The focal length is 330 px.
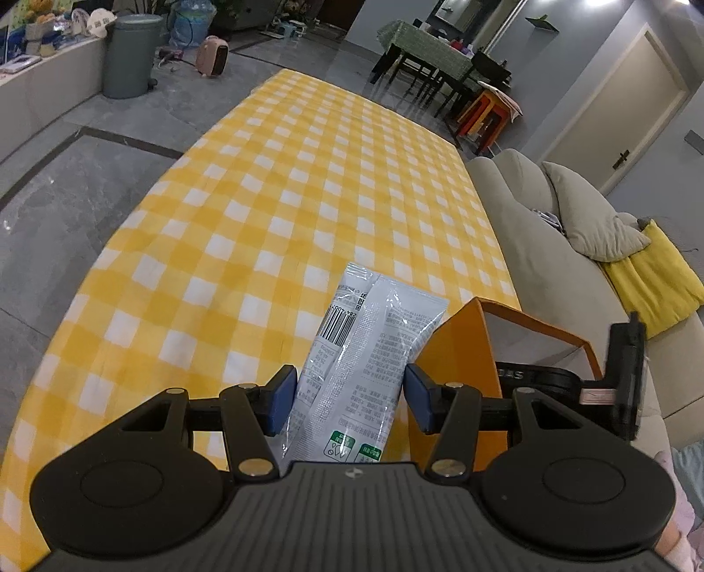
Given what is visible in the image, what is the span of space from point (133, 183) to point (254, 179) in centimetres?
71.6

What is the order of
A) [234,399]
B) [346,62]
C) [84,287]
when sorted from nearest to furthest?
[234,399] < [84,287] < [346,62]

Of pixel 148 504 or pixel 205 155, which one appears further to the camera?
pixel 205 155

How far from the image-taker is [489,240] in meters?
0.625

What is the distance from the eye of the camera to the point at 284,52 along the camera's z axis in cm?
243.9

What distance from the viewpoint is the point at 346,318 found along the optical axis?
14.7 cm

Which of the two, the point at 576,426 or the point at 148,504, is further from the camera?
the point at 576,426

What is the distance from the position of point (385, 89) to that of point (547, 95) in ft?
5.284

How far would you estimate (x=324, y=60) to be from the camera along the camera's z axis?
9.005 ft

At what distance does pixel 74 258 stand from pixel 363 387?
85.8cm

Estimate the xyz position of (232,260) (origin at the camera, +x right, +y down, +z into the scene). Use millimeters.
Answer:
(-124, -33, 321)

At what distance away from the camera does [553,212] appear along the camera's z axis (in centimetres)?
102.6

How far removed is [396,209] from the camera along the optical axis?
0.523m

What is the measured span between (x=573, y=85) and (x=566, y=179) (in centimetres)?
164.1

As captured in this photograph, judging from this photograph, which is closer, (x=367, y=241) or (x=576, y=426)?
(x=576, y=426)

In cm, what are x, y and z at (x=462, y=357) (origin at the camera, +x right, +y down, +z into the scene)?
(9.0, 5.3, 25.9)

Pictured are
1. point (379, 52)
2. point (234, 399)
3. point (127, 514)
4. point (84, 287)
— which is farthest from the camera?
point (379, 52)

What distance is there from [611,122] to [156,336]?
10.623 feet

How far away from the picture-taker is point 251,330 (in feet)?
0.933

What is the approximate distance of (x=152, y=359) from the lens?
22.5cm

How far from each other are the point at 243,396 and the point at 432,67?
12.226 ft

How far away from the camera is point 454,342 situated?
27.5 centimetres

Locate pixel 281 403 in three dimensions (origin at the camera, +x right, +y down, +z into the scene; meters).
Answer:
(-0.026, 0.039, 0.110)
